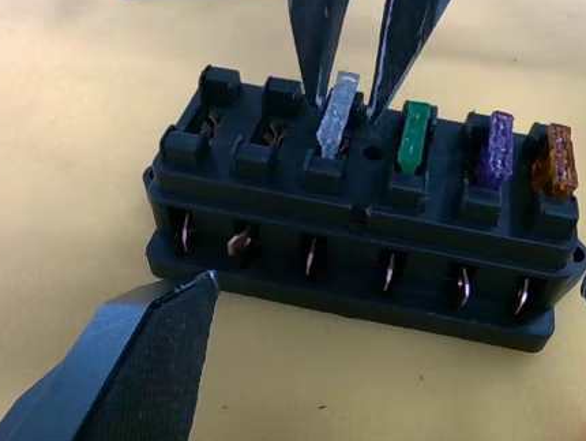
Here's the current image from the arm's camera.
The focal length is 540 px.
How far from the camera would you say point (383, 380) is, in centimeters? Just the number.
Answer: 11.8
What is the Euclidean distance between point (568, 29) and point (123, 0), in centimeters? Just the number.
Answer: 18.2
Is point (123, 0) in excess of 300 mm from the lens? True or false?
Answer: false
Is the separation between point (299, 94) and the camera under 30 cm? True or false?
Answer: true
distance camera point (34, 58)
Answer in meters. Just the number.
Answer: 0.193
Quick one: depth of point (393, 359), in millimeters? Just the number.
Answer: 122
